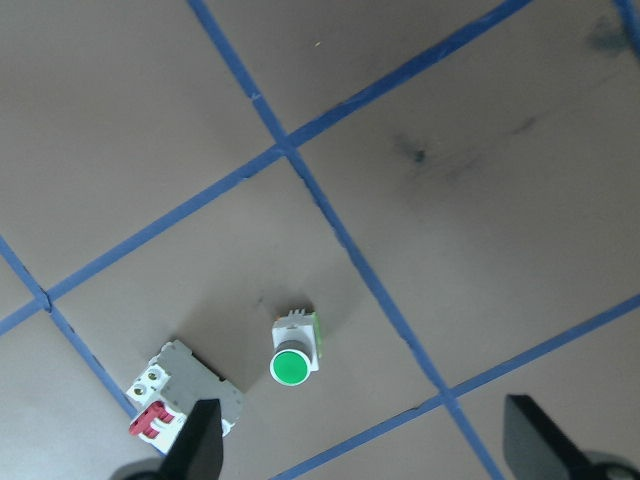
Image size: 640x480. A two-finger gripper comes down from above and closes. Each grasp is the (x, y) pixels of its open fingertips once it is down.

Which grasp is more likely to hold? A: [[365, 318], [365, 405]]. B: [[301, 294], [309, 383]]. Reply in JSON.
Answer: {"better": "B", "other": "misses"}

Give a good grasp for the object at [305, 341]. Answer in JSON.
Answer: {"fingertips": [[261, 341], [333, 338]]}

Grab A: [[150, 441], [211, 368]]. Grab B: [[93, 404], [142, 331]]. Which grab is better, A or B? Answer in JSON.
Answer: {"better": "A", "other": "misses"}

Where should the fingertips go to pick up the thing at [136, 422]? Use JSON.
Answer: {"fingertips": [[144, 355], [239, 427]]}

